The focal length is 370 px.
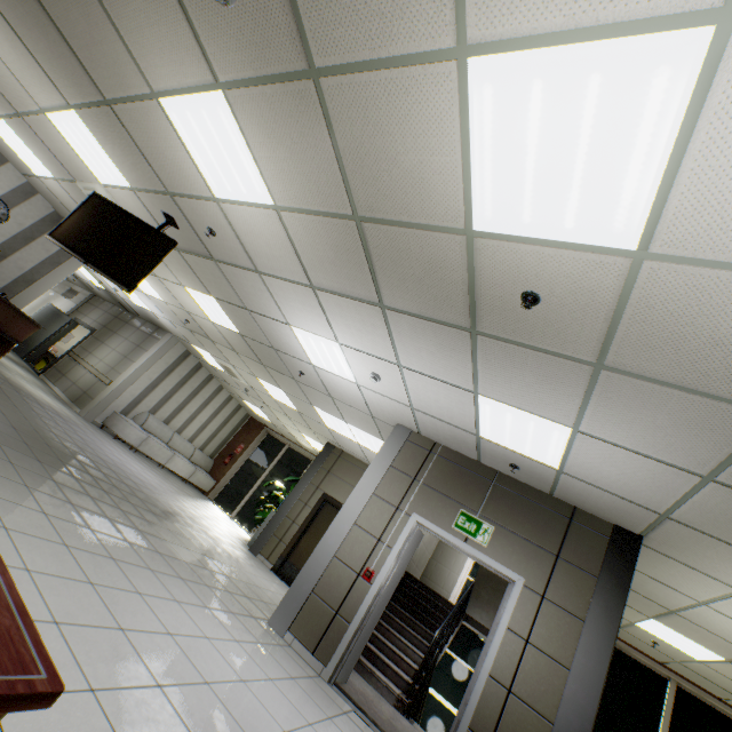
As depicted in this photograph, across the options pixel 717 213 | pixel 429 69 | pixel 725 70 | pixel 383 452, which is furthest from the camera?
pixel 383 452

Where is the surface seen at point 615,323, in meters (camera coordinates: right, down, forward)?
(1.67, -0.29, 2.44)

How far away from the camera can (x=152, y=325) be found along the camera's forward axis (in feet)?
39.8

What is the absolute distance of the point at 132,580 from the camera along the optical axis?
10.5 ft

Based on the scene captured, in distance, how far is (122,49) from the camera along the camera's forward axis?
123 inches

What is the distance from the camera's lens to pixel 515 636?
4.08m

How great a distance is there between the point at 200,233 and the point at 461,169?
3.98 metres

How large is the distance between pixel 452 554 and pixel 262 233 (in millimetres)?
9821

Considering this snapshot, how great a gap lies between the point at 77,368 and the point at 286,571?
9.25 m

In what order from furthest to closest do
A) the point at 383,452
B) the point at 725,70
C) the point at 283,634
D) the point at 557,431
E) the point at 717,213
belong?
the point at 383,452
the point at 283,634
the point at 557,431
the point at 717,213
the point at 725,70

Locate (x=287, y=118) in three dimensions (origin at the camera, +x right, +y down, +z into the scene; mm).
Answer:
(-576, -1821, 2691)

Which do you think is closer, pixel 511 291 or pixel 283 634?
pixel 511 291

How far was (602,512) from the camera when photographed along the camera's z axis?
4.45m

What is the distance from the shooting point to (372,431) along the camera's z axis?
7.28 metres

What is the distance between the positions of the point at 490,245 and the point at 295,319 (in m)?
3.37

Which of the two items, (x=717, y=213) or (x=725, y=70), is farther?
(x=717, y=213)

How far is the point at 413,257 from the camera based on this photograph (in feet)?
9.95

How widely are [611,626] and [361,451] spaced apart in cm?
576

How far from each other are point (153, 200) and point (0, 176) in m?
5.43

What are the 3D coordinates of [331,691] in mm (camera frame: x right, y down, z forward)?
(-391, 3643, 4098)

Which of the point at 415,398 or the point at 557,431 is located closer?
the point at 557,431

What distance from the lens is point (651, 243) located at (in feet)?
6.40

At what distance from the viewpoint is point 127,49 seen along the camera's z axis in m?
3.12
